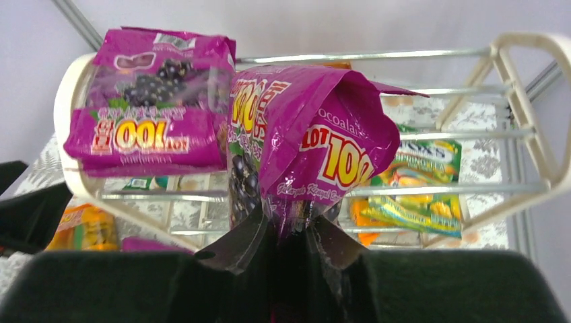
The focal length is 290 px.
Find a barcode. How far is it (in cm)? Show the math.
Location: (163, 38)
Edge pixels: (154, 39), (194, 45)
Size in the image = sqrt((194 - 154)^2 + (45 - 39)^2) = 40 px
Real size: about 4.4 cm
Distance = focal length * real size / size in the image = 290 * 4.4 / 40 = 31.9 cm
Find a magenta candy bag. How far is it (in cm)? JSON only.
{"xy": [147, 130], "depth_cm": 23.8}
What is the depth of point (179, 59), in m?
0.281
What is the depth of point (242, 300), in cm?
5.3
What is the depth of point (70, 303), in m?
0.030
